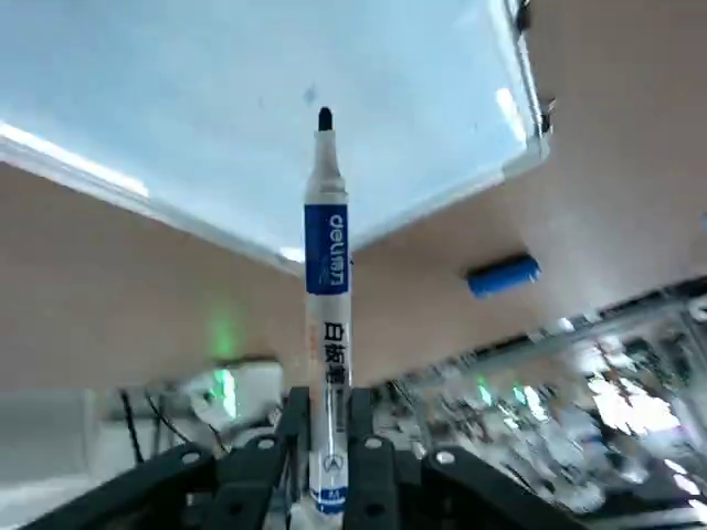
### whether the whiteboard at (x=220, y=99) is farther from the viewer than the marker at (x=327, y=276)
yes

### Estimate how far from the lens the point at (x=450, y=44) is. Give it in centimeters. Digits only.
27

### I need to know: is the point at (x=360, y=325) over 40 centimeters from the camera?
yes

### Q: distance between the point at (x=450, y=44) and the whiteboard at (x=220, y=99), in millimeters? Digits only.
148

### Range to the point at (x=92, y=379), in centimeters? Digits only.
73

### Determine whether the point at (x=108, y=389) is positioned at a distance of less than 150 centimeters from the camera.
yes

